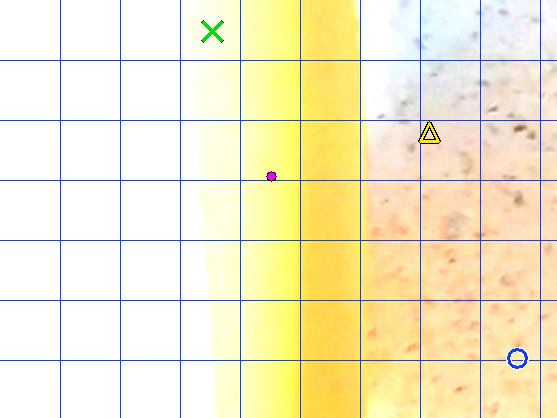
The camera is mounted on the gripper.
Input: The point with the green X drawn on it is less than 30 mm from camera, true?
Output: no
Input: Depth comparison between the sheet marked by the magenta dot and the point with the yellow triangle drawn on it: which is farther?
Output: the point with the yellow triangle drawn on it
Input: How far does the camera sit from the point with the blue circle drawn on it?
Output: 225 mm
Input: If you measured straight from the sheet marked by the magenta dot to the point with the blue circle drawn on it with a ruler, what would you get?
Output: 185 mm
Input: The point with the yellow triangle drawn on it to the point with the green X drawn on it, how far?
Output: 191 mm
